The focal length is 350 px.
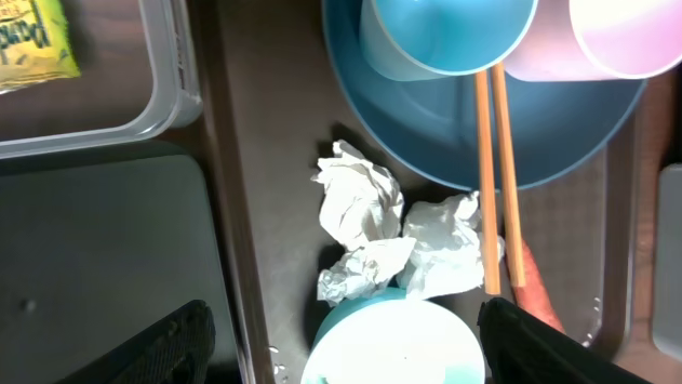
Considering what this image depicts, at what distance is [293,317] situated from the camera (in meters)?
0.253

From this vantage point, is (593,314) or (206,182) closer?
(206,182)

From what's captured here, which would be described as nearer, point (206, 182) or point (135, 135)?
point (135, 135)

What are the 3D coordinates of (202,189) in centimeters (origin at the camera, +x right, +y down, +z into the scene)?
(-9.1, -0.1, 23.1)

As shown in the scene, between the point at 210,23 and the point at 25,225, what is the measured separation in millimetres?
171

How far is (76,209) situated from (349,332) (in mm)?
199

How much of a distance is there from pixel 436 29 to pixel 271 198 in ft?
0.513

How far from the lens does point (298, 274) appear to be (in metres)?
0.249

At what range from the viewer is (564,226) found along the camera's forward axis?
273 millimetres

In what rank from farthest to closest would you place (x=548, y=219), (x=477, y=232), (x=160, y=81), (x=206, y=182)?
(x=548, y=219) > (x=206, y=182) > (x=477, y=232) > (x=160, y=81)

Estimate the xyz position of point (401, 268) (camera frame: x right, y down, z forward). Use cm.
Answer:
(3.8, 4.8, 21.7)

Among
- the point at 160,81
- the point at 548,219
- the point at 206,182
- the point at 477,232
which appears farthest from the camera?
the point at 548,219

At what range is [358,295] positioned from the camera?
0.732ft

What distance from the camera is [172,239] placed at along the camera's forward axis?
23.3 cm

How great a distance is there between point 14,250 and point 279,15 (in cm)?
22.3

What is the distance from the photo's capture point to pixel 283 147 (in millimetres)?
235

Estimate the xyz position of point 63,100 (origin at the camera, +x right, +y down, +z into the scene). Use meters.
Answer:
(-0.169, -0.056, 0.214)

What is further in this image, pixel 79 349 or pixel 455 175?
pixel 79 349

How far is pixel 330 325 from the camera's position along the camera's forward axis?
0.221 metres

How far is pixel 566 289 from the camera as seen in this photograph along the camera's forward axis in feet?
0.922

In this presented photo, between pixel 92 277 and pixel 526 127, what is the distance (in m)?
0.307

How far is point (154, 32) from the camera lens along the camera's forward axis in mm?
128

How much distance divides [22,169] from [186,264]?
11.2 cm
